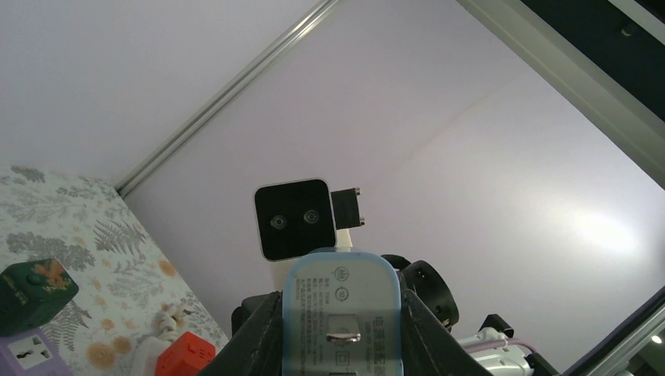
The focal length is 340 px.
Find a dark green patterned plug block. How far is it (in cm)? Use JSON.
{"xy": [38, 286], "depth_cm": 36.3}
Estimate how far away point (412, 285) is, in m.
0.254
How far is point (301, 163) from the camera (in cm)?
83.3
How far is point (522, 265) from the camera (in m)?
0.751
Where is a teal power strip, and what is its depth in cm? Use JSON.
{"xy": [343, 301], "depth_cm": 8.2}
